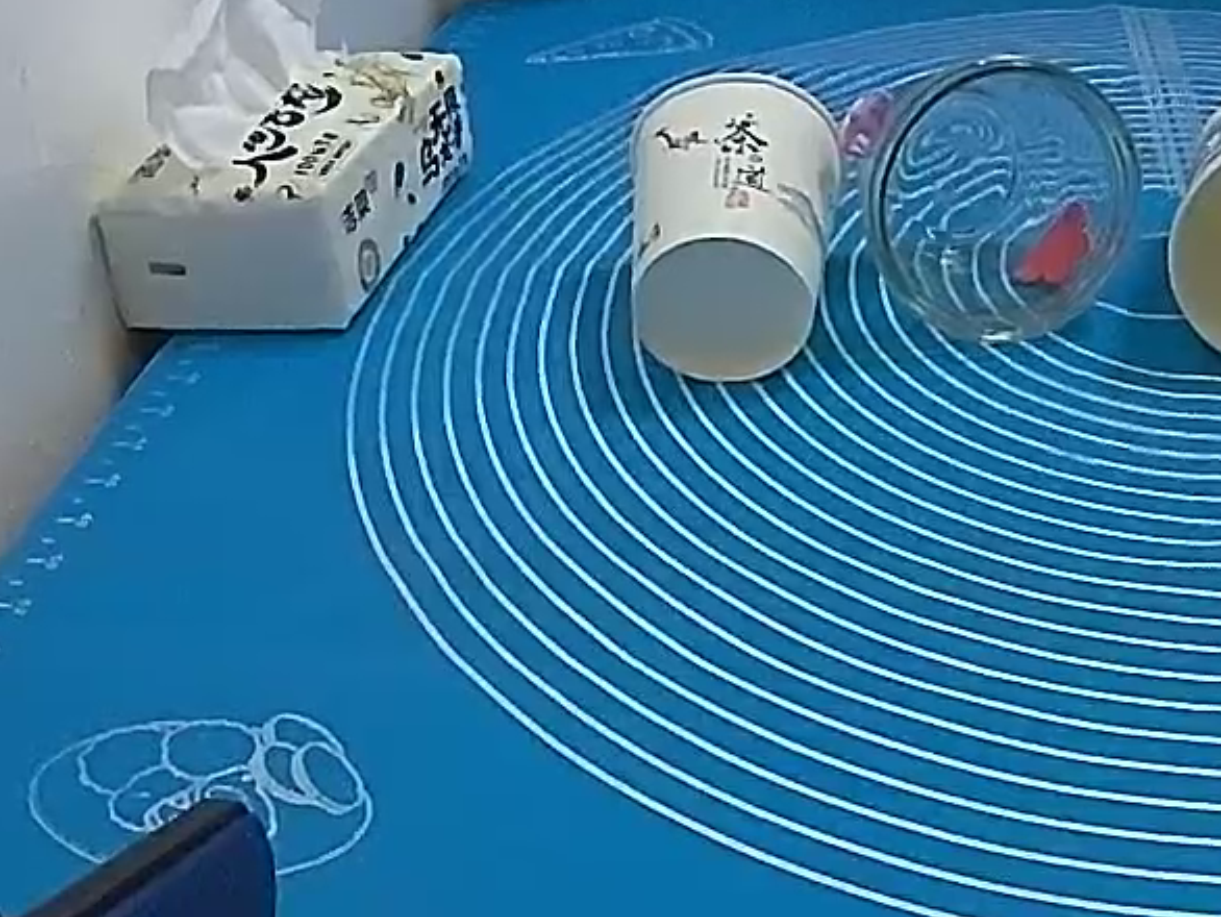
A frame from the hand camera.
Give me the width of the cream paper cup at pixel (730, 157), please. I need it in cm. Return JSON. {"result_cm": 5.4}
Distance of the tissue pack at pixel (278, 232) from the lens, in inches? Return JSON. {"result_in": 18.6}
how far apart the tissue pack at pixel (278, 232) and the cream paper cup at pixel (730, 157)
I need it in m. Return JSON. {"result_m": 0.149}
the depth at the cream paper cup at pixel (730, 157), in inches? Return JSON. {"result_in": 17.5}
